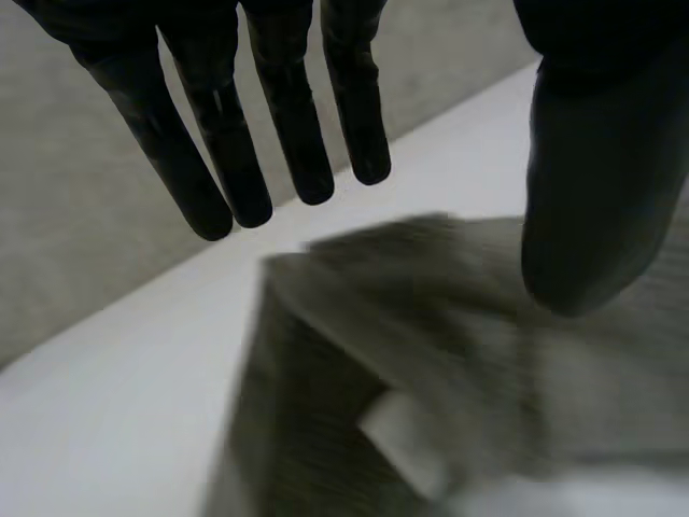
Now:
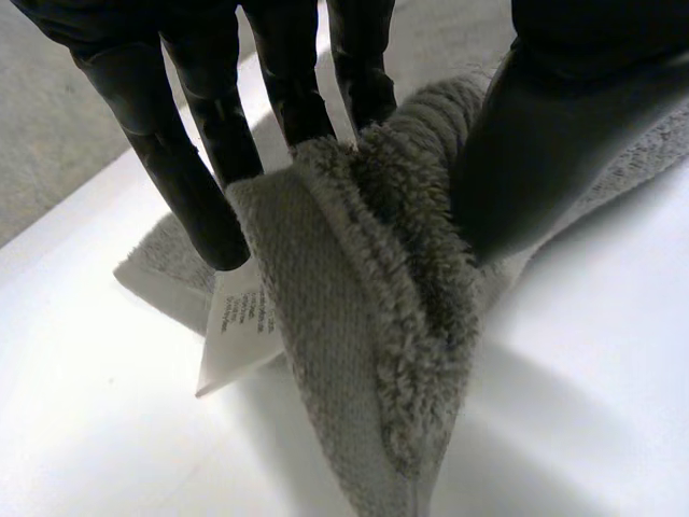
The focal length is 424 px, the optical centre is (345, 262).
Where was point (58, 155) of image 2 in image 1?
[159, 240]
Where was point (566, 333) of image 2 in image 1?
out of view
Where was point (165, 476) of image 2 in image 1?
out of view
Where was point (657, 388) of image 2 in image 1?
out of view
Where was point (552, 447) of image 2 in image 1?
out of view
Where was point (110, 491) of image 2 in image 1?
out of view
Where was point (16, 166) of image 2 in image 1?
[124, 246]
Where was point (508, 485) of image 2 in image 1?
out of view
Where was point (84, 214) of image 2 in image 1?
[162, 303]
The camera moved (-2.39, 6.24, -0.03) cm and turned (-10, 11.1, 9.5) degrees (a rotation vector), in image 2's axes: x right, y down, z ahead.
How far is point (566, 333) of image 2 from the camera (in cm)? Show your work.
Match in image 1: out of view, so can't triangulate
Depth ≈ 17.2 cm
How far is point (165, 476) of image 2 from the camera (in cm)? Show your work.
Match in image 1: out of view, so can't triangulate
Depth ≈ 18.5 cm
